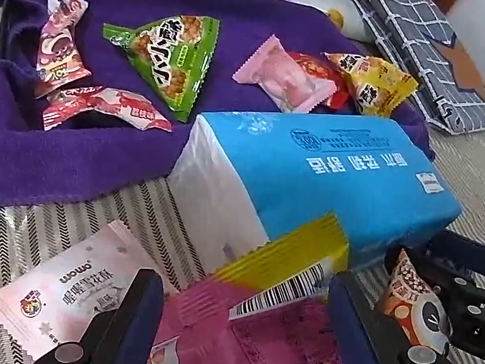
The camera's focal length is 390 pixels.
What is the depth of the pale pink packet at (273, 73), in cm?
31.9
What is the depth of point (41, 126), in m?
0.177
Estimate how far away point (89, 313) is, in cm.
14.6
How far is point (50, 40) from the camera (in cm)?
21.9
